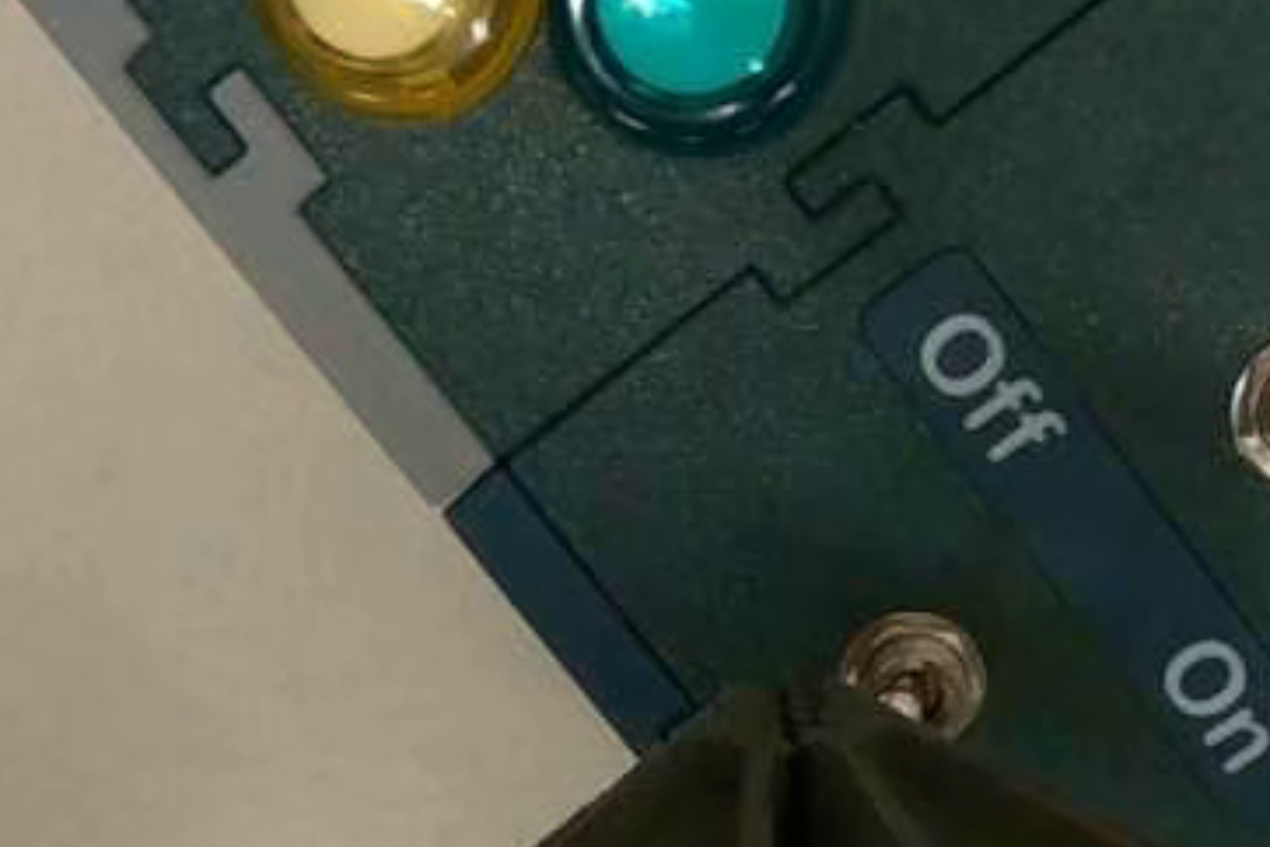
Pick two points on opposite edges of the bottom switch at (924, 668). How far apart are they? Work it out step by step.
Real size ≈ 1.7 cm
Opposite edges: (851, 635), (985, 697)
Size in the image = √((985 - 851)² + (697 - 635)²) = 148 px
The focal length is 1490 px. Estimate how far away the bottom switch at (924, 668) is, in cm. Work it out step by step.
Distance = focal length × real size / size in the image = 1490 × 1.7 / 148 = 17.1 cm
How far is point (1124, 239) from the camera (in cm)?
16.5
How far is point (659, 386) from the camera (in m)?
0.173
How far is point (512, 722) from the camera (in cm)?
27.9
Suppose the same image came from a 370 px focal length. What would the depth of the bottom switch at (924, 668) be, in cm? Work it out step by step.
Distance = focal length × real size / size in the image = 370 × 1.7 / 148 = 4.2 cm
